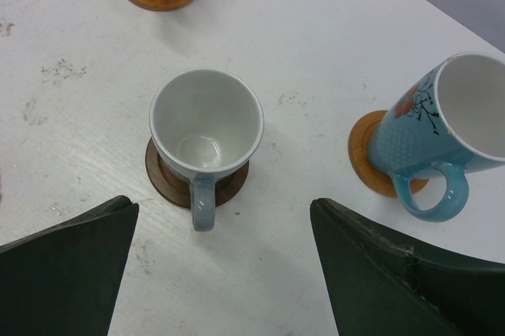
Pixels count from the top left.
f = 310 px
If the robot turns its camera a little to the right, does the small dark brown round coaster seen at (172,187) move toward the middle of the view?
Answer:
no
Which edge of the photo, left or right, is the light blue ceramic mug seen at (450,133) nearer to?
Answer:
right
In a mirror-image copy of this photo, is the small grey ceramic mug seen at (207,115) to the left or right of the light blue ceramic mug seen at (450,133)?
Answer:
right
